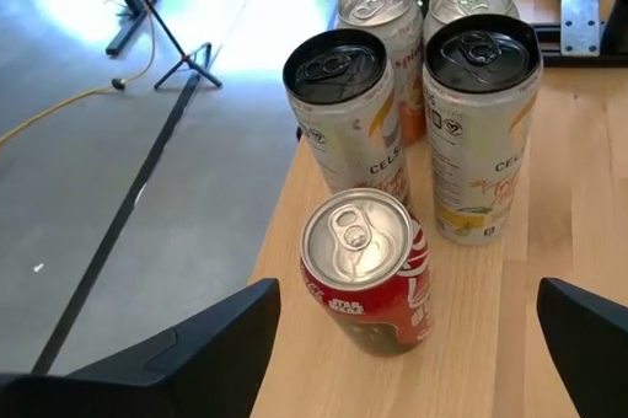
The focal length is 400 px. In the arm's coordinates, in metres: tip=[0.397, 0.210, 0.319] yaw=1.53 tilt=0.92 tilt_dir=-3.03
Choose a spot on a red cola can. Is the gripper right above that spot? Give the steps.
Red cola can: at (370, 277)
Where the gripper would land: (435, 395)
Gap right in the image ≈ -0.020 m
Gap up in the image ≈ 0.032 m
Image right, in the arm's axes = (cos(yaw), sin(yaw)) = (cos(1.53), sin(1.53)) = (0.041, 0.999)
Image up, in the arm's axes = (-sin(yaw), cos(yaw)) = (-0.999, 0.041)
Move = gap right * image right + gap up * image up = -0.020 * (0.041, 0.999) + 0.032 * (-0.999, 0.041) = (-0.033, -0.019) m
Goal = tip + move = (0.397, 0.210) + (-0.033, -0.019) = (0.364, 0.191) m
Distance to move = sqrt((-0.033)^2 + (-0.019)^2) = 0.038 m
Lined up (within 0.02 m)? 0.038 >= 0.02, so no
